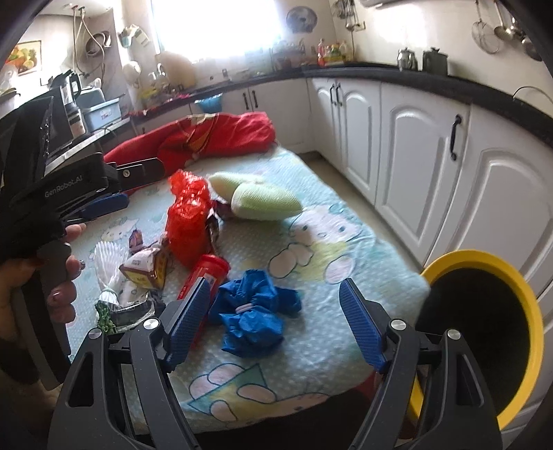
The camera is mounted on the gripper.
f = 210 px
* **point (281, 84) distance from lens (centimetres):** 121.1
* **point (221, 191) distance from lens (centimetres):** 26.0
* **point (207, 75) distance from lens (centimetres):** 147.8
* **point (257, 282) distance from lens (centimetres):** 16.8
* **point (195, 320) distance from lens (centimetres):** 9.4
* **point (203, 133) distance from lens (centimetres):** 45.1
